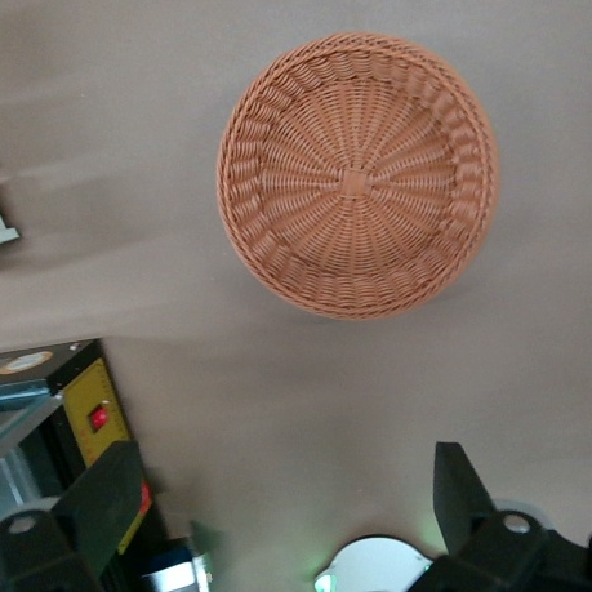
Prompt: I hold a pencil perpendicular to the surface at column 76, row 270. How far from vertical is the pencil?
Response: 0°

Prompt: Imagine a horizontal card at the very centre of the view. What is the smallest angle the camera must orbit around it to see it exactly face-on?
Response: 19°

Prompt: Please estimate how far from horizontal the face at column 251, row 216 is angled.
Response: 54°

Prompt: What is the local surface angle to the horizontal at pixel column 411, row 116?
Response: 2°

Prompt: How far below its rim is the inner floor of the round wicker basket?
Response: 1.8 inches

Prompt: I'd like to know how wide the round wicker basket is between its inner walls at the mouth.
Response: 10.8 inches

